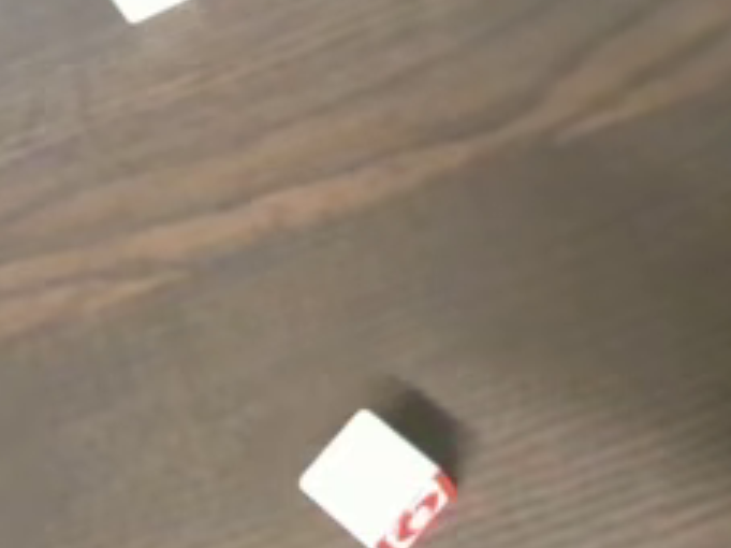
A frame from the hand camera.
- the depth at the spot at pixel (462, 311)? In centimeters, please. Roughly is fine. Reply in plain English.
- Relative to the camera, the spot at pixel (462, 311) sits at a depth of 35 cm.
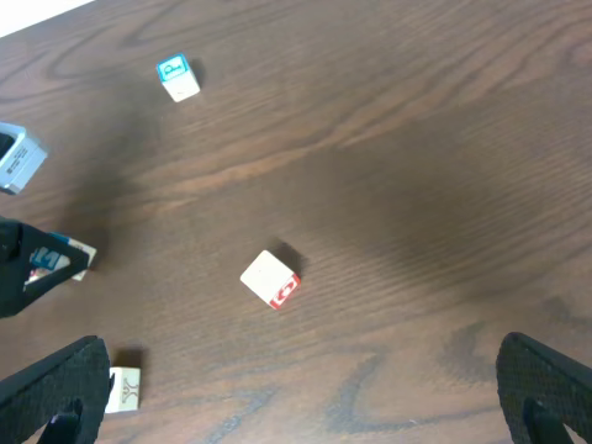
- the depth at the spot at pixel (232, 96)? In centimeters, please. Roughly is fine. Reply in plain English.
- Relative to the camera, the spot at pixel (232, 96) sits at a depth of 41 cm.
